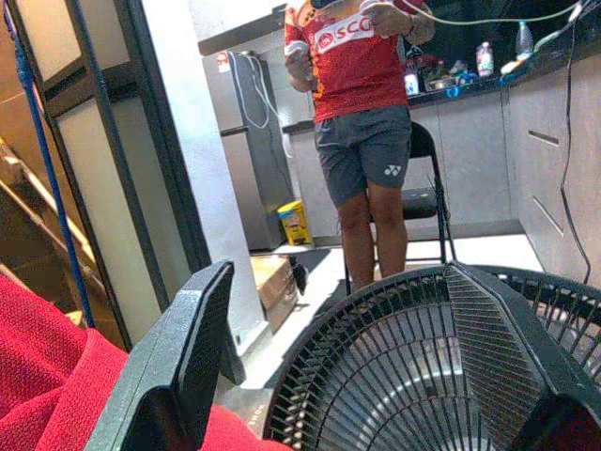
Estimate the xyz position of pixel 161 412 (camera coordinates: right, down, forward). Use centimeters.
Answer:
(-2.5, 3.5, 6.8)

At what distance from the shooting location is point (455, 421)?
0.26 m

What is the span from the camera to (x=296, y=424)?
11.59 inches

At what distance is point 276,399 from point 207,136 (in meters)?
0.99

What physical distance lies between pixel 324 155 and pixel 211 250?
0.49 meters

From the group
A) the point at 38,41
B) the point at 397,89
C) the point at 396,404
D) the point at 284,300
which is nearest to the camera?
the point at 396,404

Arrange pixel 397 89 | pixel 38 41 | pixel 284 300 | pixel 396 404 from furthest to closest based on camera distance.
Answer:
pixel 284 300, pixel 397 89, pixel 38 41, pixel 396 404

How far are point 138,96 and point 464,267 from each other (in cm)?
108.1

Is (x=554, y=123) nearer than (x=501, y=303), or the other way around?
(x=501, y=303)

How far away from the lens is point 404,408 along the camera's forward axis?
280 mm

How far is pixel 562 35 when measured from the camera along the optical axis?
781 mm

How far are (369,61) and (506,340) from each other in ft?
4.04

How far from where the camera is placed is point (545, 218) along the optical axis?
1.23m

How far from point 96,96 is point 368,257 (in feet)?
3.04

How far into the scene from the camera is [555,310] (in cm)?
24.9

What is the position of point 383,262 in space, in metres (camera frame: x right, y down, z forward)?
(0.275, 0.144, 1.282)

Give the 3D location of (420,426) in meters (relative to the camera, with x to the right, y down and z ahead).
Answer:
(0.085, 0.148, 0.272)

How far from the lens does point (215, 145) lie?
3.931 ft

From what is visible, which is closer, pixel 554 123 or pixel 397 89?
pixel 554 123

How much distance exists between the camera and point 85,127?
973 millimetres

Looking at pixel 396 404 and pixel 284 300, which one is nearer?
pixel 396 404

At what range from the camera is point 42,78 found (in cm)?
101.3

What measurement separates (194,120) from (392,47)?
0.66 m
